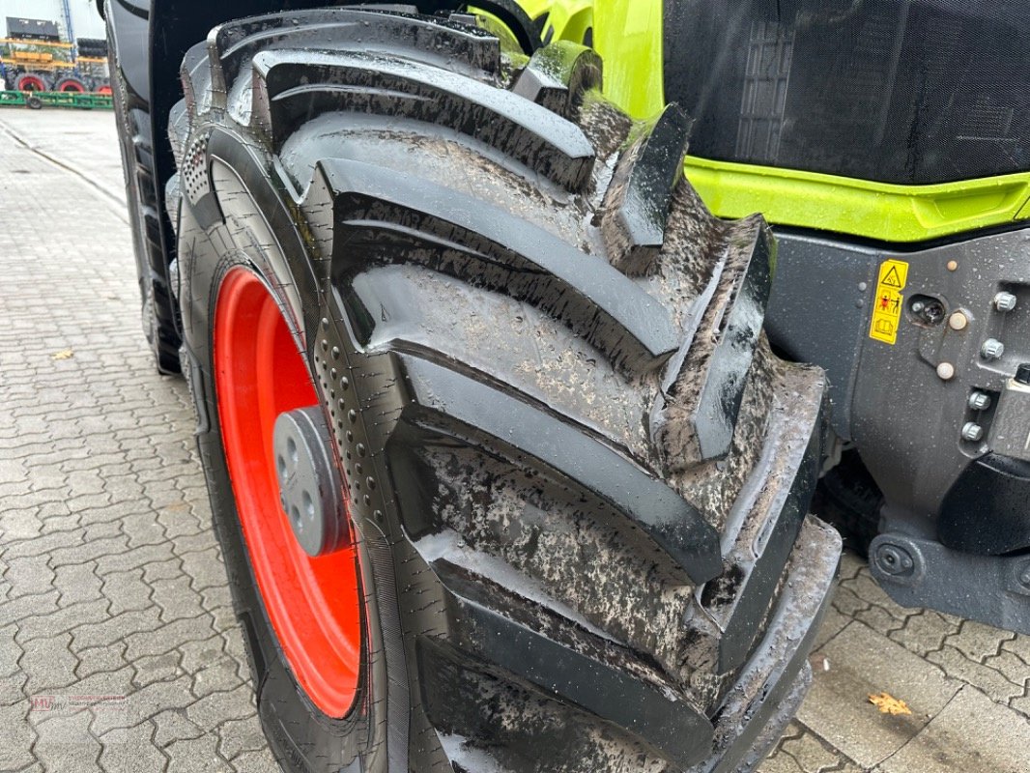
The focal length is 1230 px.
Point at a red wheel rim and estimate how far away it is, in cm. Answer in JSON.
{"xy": [266, 528], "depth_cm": 200.3}
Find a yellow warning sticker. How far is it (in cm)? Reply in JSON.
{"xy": [889, 301], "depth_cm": 170.3}
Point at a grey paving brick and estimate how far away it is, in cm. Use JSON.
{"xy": [61, 620], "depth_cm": 233.8}
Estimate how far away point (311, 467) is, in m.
1.559
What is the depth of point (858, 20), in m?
1.643
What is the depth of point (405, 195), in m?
1.342
